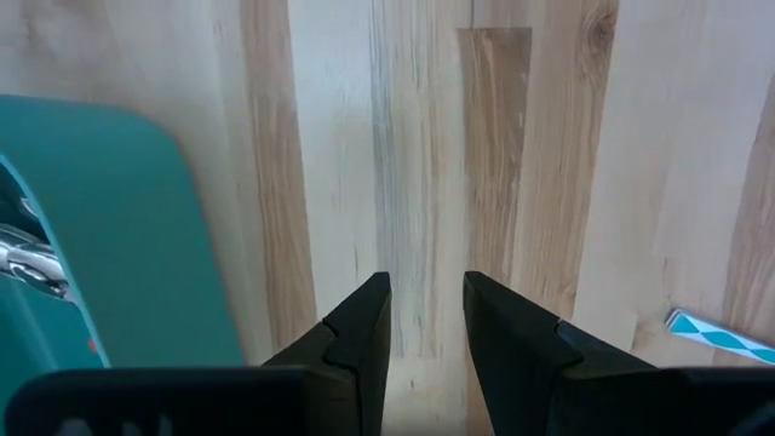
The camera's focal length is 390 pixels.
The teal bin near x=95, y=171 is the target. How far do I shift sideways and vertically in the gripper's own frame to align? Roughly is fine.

left by 13 centimetres; up by 2 centimetres

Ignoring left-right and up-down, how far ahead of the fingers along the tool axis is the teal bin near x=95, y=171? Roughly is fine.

5 centimetres

